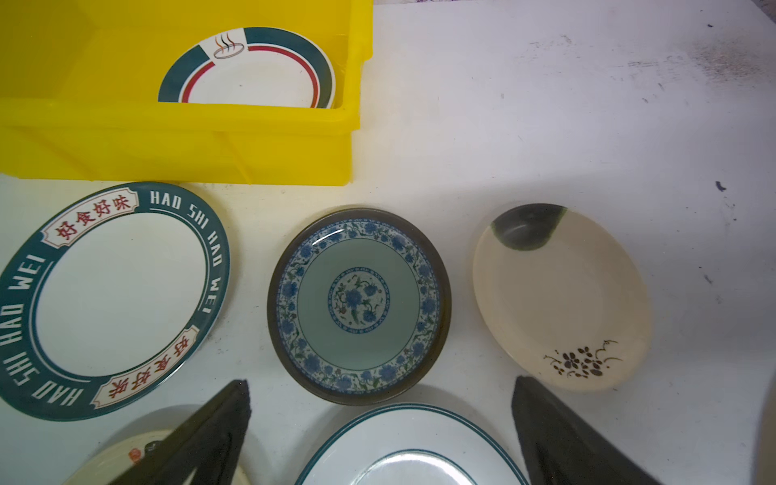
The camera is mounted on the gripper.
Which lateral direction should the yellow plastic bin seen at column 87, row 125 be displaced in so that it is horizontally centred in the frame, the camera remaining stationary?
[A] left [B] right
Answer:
B
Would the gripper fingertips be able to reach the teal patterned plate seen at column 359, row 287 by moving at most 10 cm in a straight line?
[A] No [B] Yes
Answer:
A
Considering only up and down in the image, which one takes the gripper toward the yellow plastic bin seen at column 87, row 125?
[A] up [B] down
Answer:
A
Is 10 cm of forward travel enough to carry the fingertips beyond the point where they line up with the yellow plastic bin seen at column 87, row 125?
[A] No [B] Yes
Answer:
A
